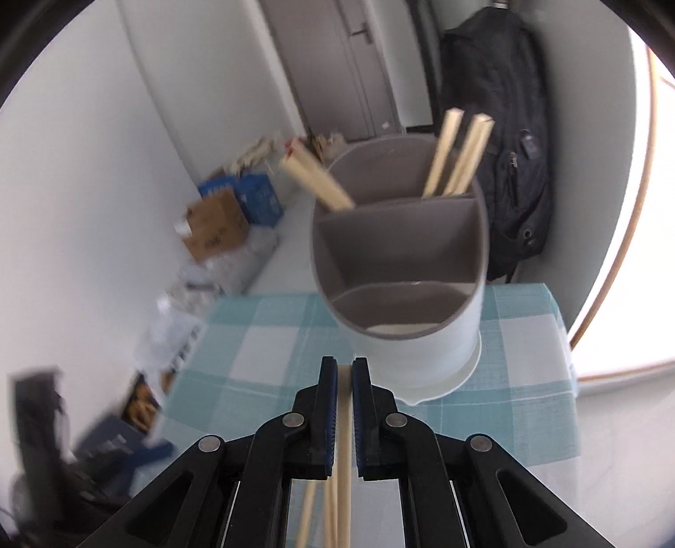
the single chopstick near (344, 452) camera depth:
9.4 cm
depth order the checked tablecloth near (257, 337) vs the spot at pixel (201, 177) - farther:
the spot at pixel (201, 177)
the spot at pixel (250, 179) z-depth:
127.8 cm
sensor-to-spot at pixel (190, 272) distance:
108.6 cm
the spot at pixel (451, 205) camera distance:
15.1 cm
